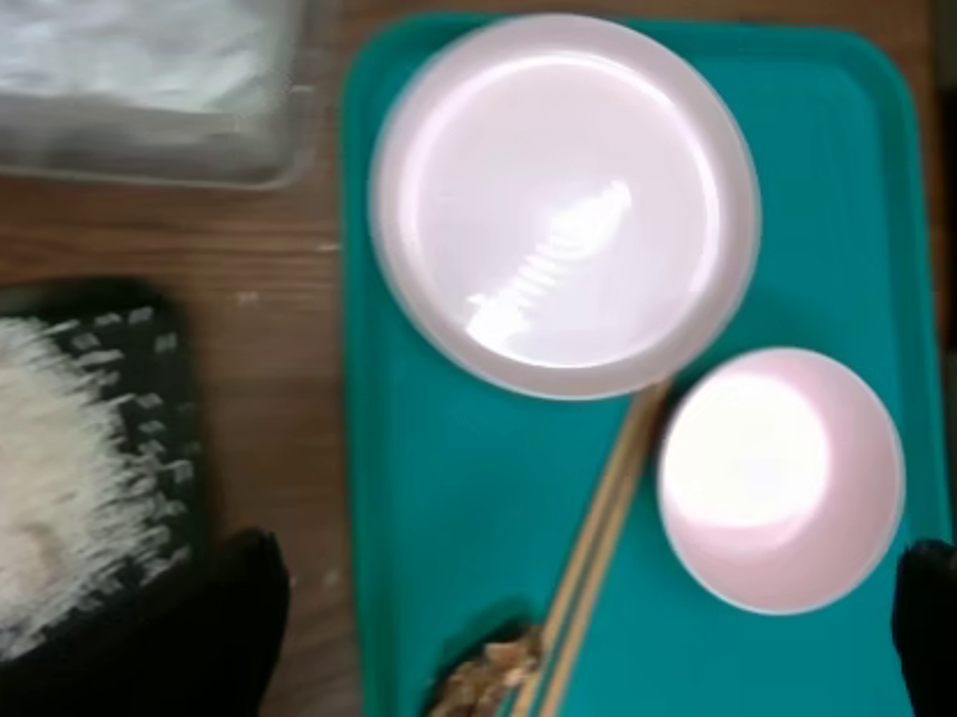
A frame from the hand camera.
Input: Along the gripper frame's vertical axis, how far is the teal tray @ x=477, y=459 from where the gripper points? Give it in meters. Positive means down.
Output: 0.153
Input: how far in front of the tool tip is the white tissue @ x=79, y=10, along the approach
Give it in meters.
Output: 0.259
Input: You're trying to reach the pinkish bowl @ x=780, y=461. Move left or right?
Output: right
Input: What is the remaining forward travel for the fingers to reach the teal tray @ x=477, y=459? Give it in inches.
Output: 8.6
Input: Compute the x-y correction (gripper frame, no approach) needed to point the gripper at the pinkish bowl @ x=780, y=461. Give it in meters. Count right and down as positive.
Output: (0.097, 0.173)
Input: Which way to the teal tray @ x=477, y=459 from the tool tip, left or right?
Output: left
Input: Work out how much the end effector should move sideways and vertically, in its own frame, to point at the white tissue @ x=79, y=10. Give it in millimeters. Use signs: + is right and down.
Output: (-213, -45)
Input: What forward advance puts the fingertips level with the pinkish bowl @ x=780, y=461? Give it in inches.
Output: 9.6
